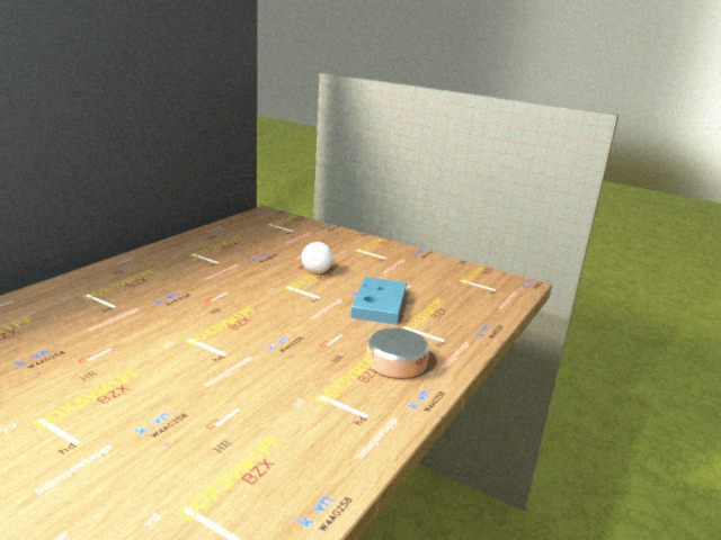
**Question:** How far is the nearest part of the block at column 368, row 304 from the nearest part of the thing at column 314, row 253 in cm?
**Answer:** 7.2 cm.

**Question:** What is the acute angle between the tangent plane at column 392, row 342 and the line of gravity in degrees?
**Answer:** 90 deg.

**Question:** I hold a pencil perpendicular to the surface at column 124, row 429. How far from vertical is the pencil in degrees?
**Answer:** 0 deg.

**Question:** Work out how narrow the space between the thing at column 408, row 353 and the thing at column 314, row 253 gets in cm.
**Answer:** 25.1 cm.

